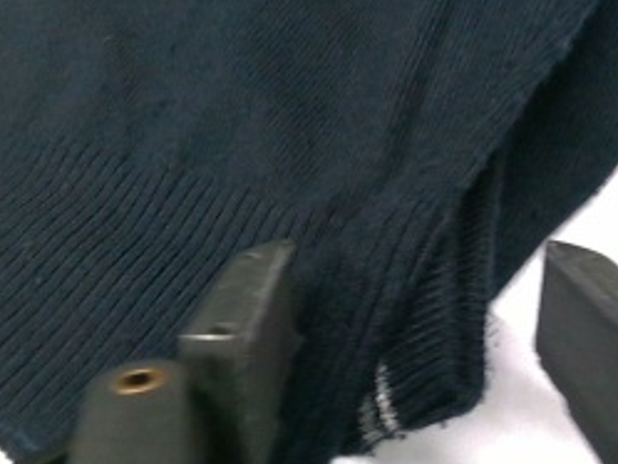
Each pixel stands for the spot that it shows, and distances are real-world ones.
**Between the spot at (445, 155) and the spot at (90, 313), what's the distance? Roughly is fine.**
4 inches.

**Tell me the distance from the camera to the spot at (254, 303). Roughly is fine.**
3 inches.

**The spot at (552, 85) is how far from the camera? Roughly is fine.**
6 inches.

**Need to know if the spot at (90, 313) is further from the camera than the spot at (70, 31).**
No.

**How far apart, point to point, are the spot at (552, 85) and the spot at (70, 31)? Roughly is fine.**
6 inches.

**What's the camera's distance to the spot at (50, 373)? Roughly is fine.**
5 inches.

**For this image, determine the depth of the spot at (445, 155). Roughly is fine.**
5 inches.

**Looking at this photo, what's the depth of the spot at (266, 98)? Roughly is fine.**
7 inches.

